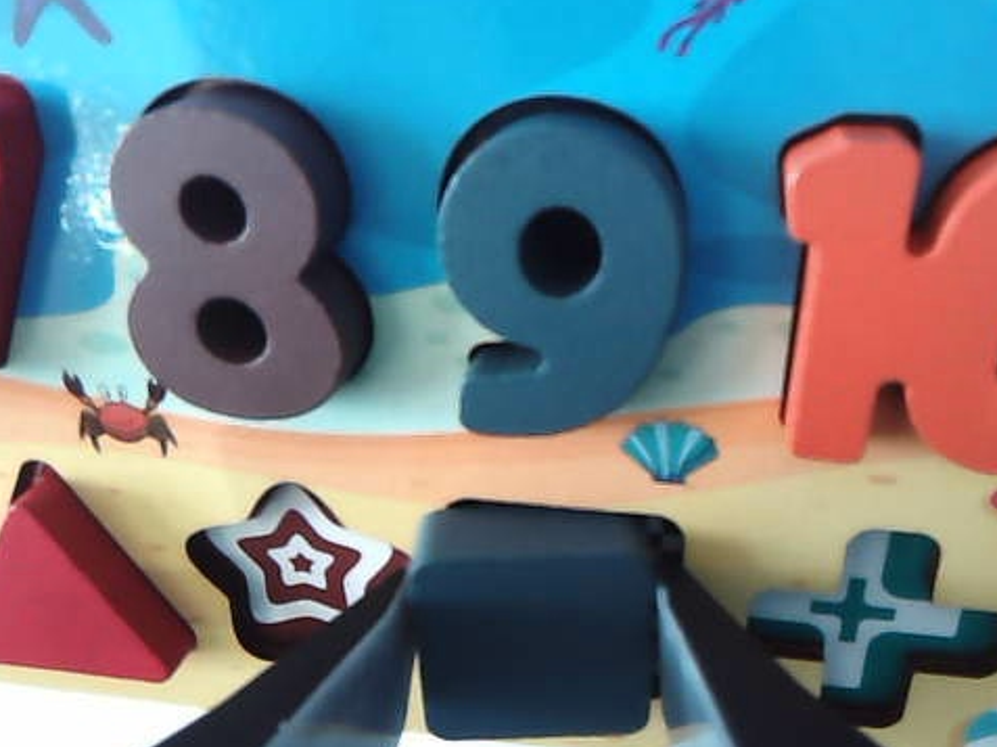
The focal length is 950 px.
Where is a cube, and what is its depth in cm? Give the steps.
Location: (531, 626)
Opposite edges: (530, 737), (548, 508)
Apparent span = sqrt((548 - 530)^2 + (737 - 508)^2) = 230 px
Physical span: about 3.0 cm
Depth = focal length * physical span / apparent span = 950 * 3.0 / 230 = 12.4 cm
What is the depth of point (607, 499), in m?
0.135
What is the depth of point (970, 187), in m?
0.102
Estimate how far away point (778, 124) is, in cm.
10.7
